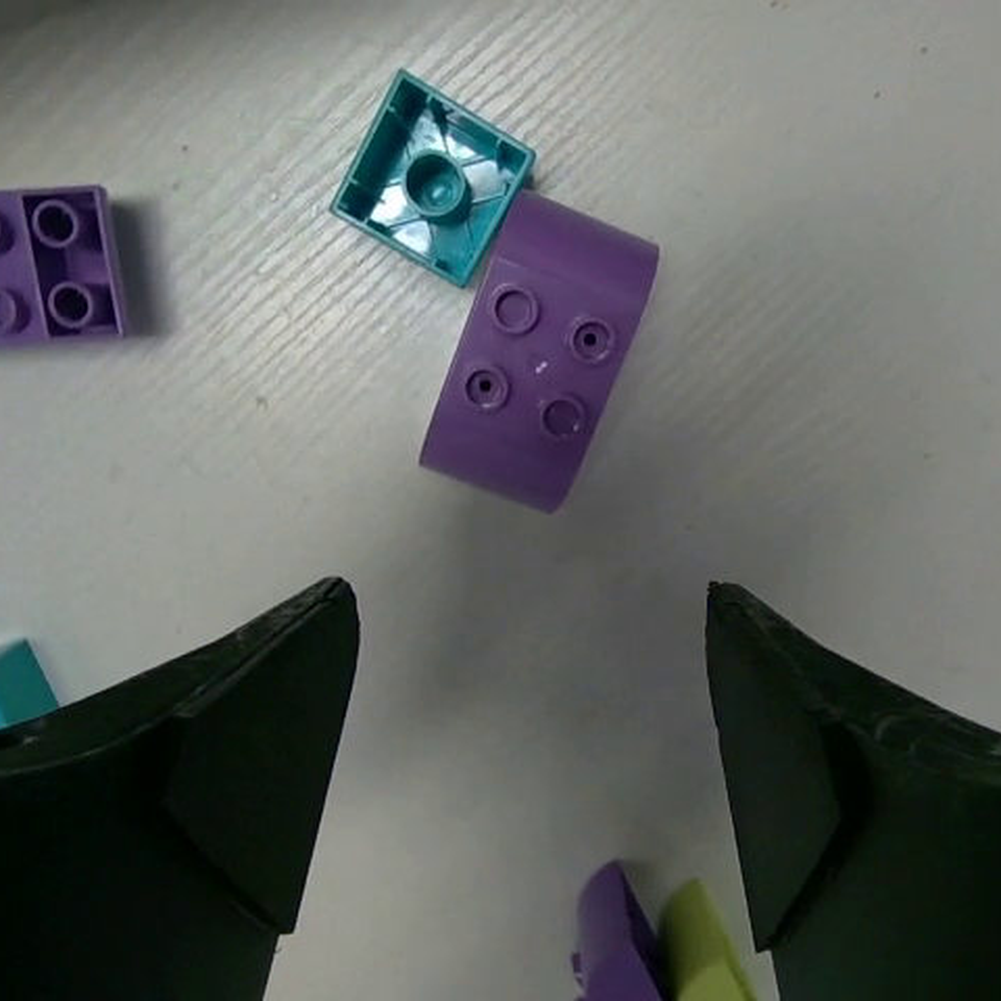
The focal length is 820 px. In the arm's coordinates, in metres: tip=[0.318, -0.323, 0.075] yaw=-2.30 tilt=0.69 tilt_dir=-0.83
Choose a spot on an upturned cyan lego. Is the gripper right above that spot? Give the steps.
Upturned cyan lego: pixel (432, 176)
Going straight down, the gripper lands at: (520, 528)
Offset right in the picture ~ -0.017 m
Offset up in the picture ~ 0.081 m
Picture right, in the arm's axes = (cos(yaw), sin(yaw)) = (cos(-2.30), sin(-2.30)) = (-0.666, -0.746)
Picture up, in the arm's axes = (-sin(yaw), cos(yaw)) = (0.746, -0.666)
Move = offset right * picture right + offset up * picture up = -0.017 * (-0.666, -0.746) + 0.081 * (0.746, -0.666) = (0.072, -0.041) m
Goal = tip + move = (0.318, -0.323) + (0.072, -0.041) = (0.390, -0.364) m
Length of the move = sqrt(0.072**2 + (-0.041)**2) = 0.083 m
Lined up (within 0.02 m)? 0.083 >= 0.02, so no
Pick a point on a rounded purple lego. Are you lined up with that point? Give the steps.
Rounded purple lego: pixel (536, 355)
Going straight down, the gripper lands at: (520, 528)
Offset right in the picture ~ 0.002 m
Offset up in the picture ~ 0.044 m
Picture right, in the arm's axes = (cos(yaw), sin(yaw)) = (cos(-2.30), sin(-2.30)) = (-0.666, -0.746)
Picture up, in the arm's axes = (-sin(yaw), cos(yaw)) = (0.746, -0.666)
Move = offset right * picture right + offset up * picture up = 0.002 * (-0.666, -0.746) + 0.044 * (0.746, -0.666) = (0.031, -0.031) m
Goal = tip + move = (0.318, -0.323) + (0.031, -0.031) = (0.349, -0.354) m
Length of the move = sqrt(0.031**2 + (-0.031)**2) = 0.044 m
Lined up (within 0.02 m)? 0.044 >= 0.02, so no
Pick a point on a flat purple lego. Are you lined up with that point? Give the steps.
Flat purple lego: pixel (11, 263)
Going straight down, the gripper lands at: (520, 528)
Offset right in the picture ~ -0.106 m
Offset up in the picture ~ 0.063 m
Picture right, in the arm's axes = (cos(yaw), sin(yaw)) = (cos(-2.30), sin(-2.30)) = (-0.666, -0.746)
Picture up, in the arm's axes = (-sin(yaw), cos(yaw)) = (0.746, -0.666)
Move = offset right * picture right + offset up * picture up = -0.106 * (-0.666, -0.746) + 0.063 * (0.746, -0.666) = (0.118, 0.037) m
Goal = tip + move = (0.318, -0.323) + (0.118, 0.037) = (0.436, -0.286) m
Length of the move = sqrt(0.118**2 + 0.037**2) = 0.124 m
Lined up (within 0.02 m)? 0.124 >= 0.02, so no
